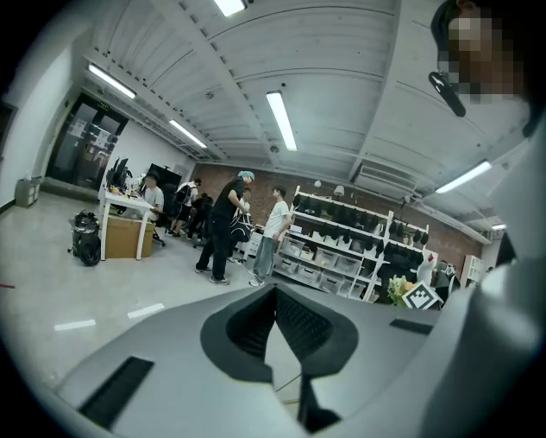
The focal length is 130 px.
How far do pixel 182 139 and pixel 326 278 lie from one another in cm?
546.4

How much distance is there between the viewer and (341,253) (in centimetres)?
245.6

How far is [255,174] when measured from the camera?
154.03 inches

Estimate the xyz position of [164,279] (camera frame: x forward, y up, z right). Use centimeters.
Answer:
(121.5, -73.5, -131.9)

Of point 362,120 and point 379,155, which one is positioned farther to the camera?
point 379,155

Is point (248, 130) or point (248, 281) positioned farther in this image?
point (248, 130)

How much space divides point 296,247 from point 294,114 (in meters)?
2.43

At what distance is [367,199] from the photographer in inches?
110.59

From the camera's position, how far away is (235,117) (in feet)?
7.55

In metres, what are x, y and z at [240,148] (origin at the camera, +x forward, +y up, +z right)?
(3.586, 2.146, -0.986)

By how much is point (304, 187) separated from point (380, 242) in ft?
7.23

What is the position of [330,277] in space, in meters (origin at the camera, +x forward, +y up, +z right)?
(2.095, -1.046, 1.032)

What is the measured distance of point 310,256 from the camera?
2.43 metres

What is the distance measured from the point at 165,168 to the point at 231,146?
2.62 meters

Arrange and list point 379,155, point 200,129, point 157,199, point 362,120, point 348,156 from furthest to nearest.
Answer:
point 200,129 > point 348,156 > point 379,155 > point 157,199 > point 362,120

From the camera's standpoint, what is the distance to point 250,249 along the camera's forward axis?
2.96 meters

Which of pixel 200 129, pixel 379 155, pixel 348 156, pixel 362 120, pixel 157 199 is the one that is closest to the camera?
pixel 362 120

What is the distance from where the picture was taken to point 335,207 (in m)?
2.44

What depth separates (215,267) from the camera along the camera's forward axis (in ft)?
5.28

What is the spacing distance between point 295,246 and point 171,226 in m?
3.13

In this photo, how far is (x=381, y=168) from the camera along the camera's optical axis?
2078mm

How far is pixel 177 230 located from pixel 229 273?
192.7 cm

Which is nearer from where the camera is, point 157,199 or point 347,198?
point 157,199
